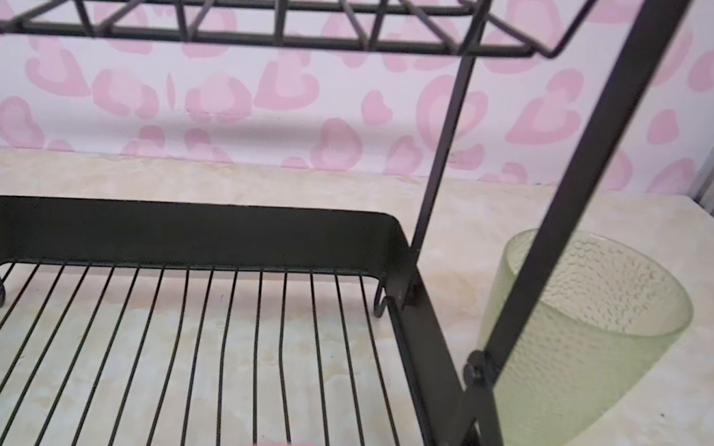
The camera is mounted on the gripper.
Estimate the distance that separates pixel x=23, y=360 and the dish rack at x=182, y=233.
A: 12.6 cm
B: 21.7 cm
A
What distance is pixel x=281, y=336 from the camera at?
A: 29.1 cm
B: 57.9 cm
A
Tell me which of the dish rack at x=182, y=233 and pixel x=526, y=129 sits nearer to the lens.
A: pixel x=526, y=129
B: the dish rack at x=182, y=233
B
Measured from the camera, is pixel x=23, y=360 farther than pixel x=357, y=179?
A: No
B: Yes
A
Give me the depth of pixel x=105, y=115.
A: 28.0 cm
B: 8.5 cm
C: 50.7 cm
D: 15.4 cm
C
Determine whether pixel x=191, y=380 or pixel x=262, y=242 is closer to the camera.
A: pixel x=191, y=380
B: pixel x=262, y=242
A
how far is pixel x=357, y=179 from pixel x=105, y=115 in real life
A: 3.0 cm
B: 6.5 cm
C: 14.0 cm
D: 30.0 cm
D
